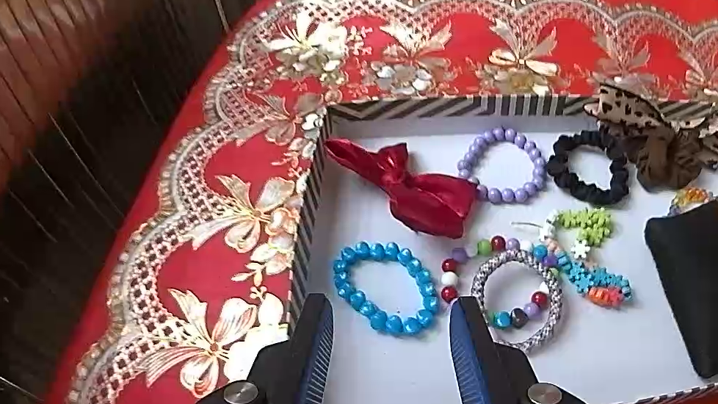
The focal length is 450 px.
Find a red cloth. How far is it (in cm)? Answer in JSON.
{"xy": [468, 61], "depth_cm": 41.3}
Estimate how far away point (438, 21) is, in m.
0.429
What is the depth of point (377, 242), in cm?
28.9
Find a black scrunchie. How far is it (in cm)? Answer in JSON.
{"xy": [587, 170], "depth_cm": 31.5}
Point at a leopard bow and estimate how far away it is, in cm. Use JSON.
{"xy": [674, 134], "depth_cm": 28.3}
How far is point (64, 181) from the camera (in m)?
0.378
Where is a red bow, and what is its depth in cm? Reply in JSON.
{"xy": [413, 193], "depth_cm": 26.8}
